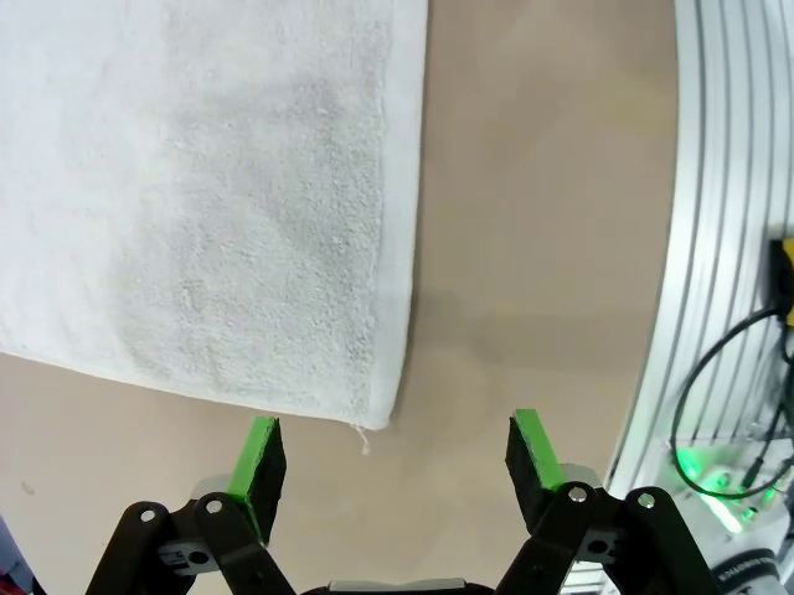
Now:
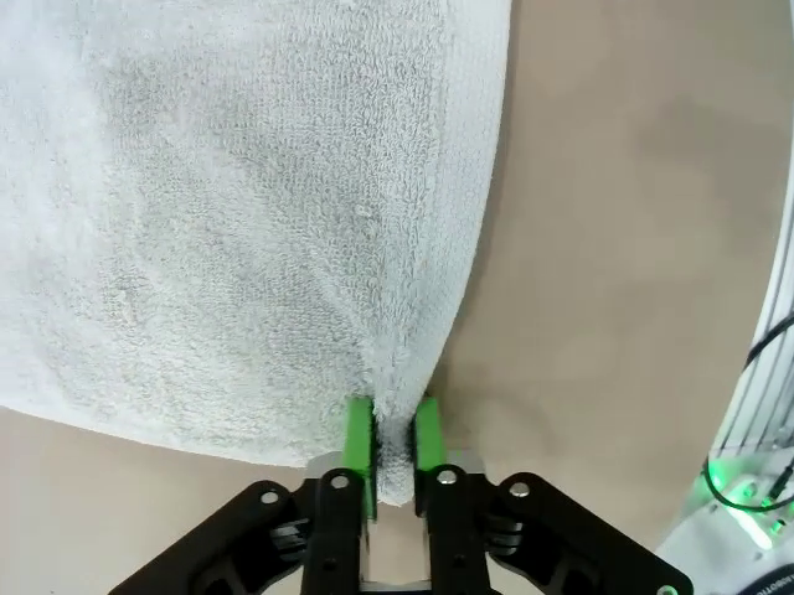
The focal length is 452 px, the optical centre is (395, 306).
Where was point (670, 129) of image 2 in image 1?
[553, 171]
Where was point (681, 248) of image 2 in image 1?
[568, 253]
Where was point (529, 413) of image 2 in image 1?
[464, 371]
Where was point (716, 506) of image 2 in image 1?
[690, 493]
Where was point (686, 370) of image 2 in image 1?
[587, 343]
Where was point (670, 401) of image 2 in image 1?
[577, 367]
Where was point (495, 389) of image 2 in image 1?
[438, 352]
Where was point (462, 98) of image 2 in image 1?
[403, 165]
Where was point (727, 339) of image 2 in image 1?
[622, 320]
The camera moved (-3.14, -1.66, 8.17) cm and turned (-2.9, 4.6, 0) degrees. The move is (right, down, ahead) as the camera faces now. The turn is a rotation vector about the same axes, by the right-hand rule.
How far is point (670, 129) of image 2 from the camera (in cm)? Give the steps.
Same point in image 1: (553, 171)
Lens distortion: too large to triangulate
Depth by eye ≈ 12.1 cm
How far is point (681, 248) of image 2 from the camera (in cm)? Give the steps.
Same point in image 1: (568, 253)
Lens distortion: too large to triangulate
Depth by eye ≈ 13.5 cm
